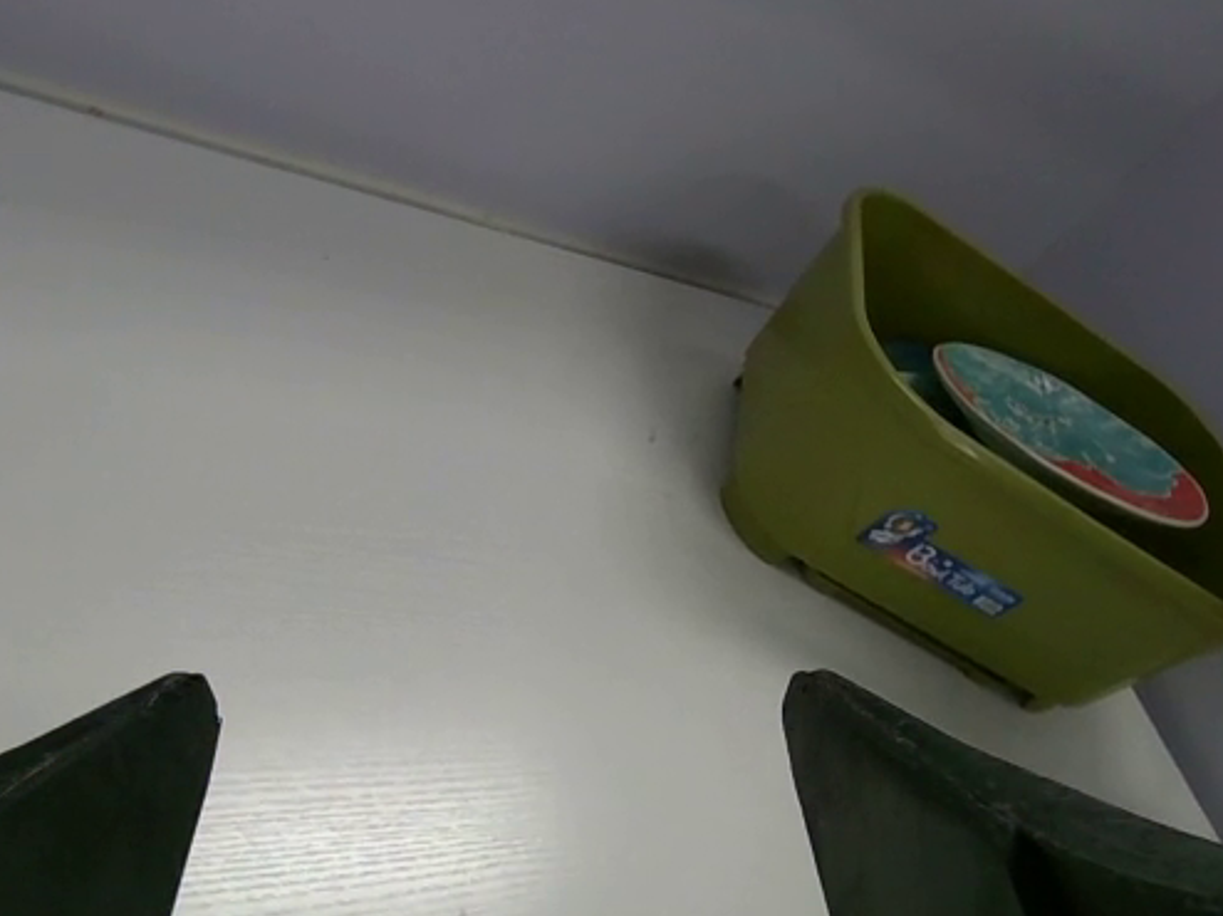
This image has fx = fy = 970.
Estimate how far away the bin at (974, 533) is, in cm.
62.7
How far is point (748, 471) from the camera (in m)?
0.65
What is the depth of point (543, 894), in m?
0.45
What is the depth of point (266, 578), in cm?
46.9
